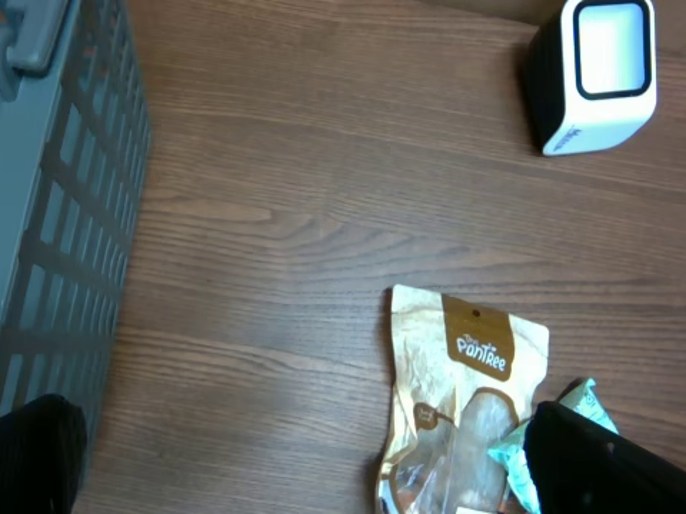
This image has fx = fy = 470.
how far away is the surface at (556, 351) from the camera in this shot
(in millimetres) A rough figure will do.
About 442 millimetres
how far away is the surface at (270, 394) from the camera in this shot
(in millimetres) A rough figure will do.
About 386 millimetres
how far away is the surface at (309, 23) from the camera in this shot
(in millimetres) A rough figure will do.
About 466 millimetres
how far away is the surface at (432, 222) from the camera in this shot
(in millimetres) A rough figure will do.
About 445 millimetres
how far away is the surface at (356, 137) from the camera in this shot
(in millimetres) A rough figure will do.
About 449 millimetres
